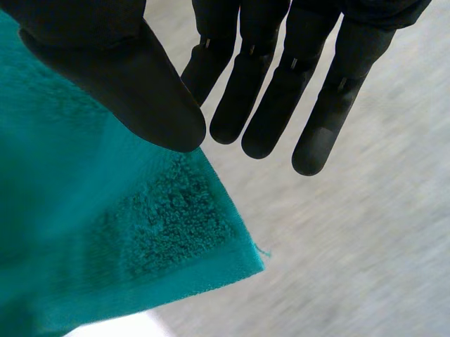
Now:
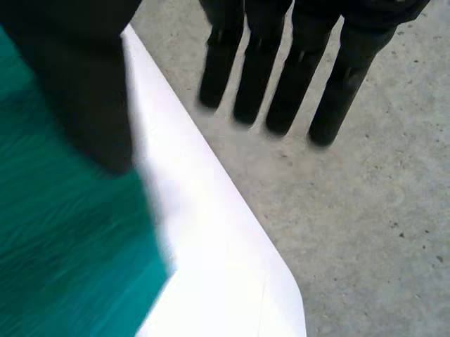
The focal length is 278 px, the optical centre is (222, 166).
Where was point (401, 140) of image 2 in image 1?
[273, 220]
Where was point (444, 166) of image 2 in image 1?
[311, 237]
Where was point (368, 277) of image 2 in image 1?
out of view
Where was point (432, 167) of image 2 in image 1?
[302, 239]
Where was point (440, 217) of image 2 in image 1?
[319, 282]
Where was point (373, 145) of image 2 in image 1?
[252, 227]
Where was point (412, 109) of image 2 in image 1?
[276, 192]
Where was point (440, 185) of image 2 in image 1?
[312, 254]
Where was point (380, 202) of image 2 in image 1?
[268, 277]
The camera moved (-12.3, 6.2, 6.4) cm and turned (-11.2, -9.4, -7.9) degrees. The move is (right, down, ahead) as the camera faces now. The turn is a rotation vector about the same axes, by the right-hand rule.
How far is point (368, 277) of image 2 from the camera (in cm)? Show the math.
In image 1: out of view, so can't triangulate
Depth by eye ≈ 51.2 cm
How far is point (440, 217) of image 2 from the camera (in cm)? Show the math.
In image 1: (319, 282)
Lens distortion: small
With the camera's turn undone = (319, 282) rotated by (11.2, 9.4, 7.9) degrees = (351, 243)
Parallax in x = 351 − 440 = -89 px
Pixels from centre = 351 − 222 = 129 px
Depth = (focal length × move right − pixels from centre × move ahead) ÷ parallax = (278 × (-12.3) − 129 × 6.4) ÷ (-89) = (-3419.4 − 825.6) ÷ (-89) = -4245 ÷ (-89) = 47.7 cm
